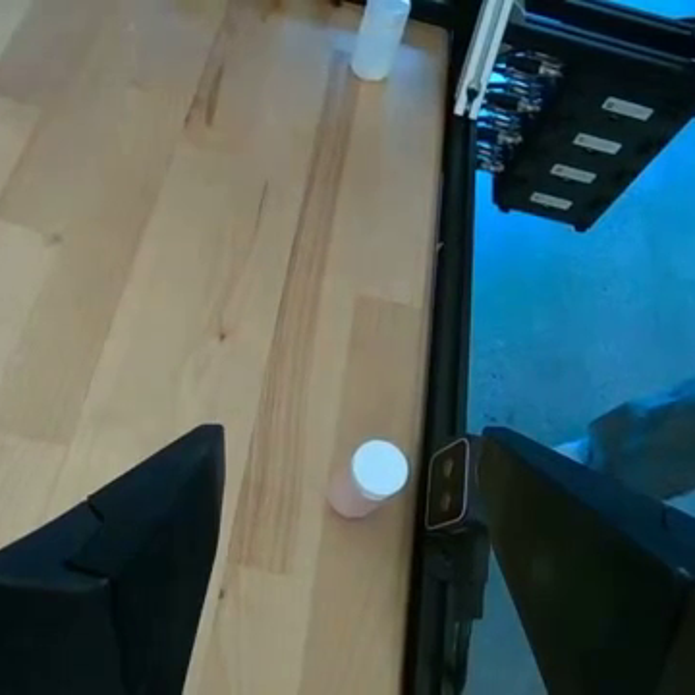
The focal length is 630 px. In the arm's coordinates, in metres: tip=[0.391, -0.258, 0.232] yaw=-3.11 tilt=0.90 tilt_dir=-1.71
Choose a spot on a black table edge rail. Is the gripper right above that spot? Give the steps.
Black table edge rail: pixel (448, 387)
Where the gripper would land: (218, 625)
Error right in the picture ≈ 0.131 m
Error up in the picture ≈ 0.138 m
Picture right, in the arm's axes = (cos(yaw), sin(yaw)) = (cos(-3.11), sin(-3.11)) = (-1.000, -0.032)
Picture up, in the arm's axes = (-sin(yaw), cos(yaw)) = (0.032, -1.000)
Move = error right · picture right + error up · picture up = 0.131 · (-1.000, -0.032) + 0.138 · (0.032, -1.000) = (-0.127, -0.142) m
Target = tip + move = (0.391, -0.258) + (-0.127, -0.142) = (0.264, -0.400) m
Length of the move = √((-0.127)² + (-0.142)²) = 0.191 m
Lined up (within 0.02 m)? 0.191 ≥ 0.02, so no
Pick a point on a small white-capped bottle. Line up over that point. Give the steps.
Small white-capped bottle: pixel (369, 479)
Where the gripper would land: (218, 625)
Error right in the picture ≈ 0.059 m
Error up in the picture ≈ 0.056 m
Picture right, in the arm's axes = (cos(yaw), sin(yaw)) = (cos(-3.11), sin(-3.11)) = (-1.000, -0.032)
Picture up, in the arm's axes = (-sin(yaw), cos(yaw)) = (0.032, -1.000)
Move = error right · picture right + error up · picture up = 0.059 · (-1.000, -0.032) + 0.056 · (0.032, -1.000) = (-0.057, -0.058) m
Target = tip + move = (0.391, -0.258) + (-0.057, -0.058) = (0.334, -0.316) m
Length of the move = √((-0.057)² + (-0.058)²) = 0.081 m
Lined up to begin with (within 0.02 m)? 0.081 ≥ 0.02, so no
